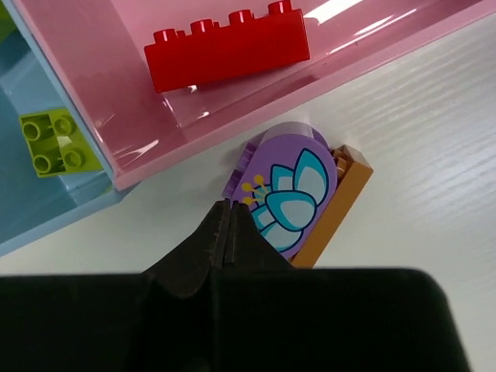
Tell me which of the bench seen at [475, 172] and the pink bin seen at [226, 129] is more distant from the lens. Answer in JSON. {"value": "bench"}
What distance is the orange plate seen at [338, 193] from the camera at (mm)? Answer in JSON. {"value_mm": 160}
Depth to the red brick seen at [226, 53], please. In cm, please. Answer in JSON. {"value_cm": 14.5}
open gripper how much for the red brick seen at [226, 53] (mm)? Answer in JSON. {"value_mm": 21}
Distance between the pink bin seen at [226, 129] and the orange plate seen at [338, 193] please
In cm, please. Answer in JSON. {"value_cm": 7.0}
